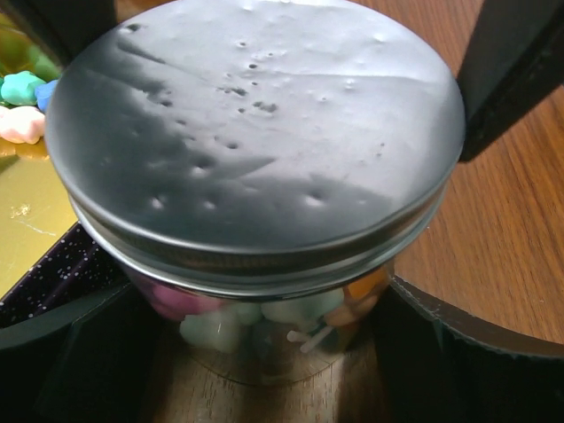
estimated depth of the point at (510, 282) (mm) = 154
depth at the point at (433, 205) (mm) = 61
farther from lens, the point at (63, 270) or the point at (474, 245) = point at (474, 245)
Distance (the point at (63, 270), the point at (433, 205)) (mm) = 102
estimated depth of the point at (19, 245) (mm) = 155
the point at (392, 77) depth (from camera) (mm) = 72
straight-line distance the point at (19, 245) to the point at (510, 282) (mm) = 222
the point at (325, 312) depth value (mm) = 73
